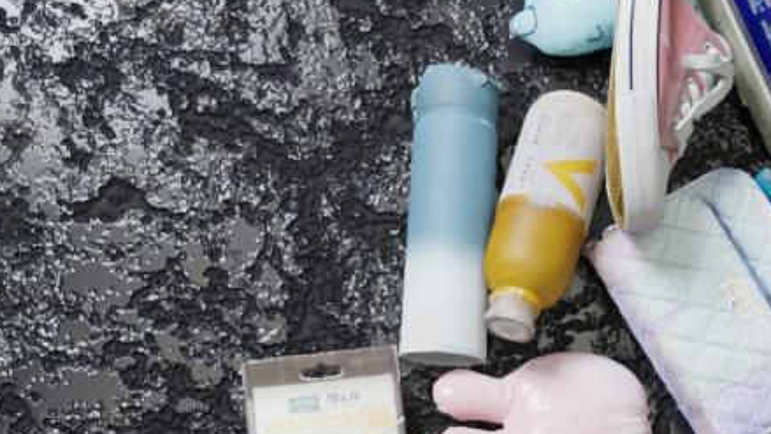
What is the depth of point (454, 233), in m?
1.149
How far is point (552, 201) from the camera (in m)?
1.130
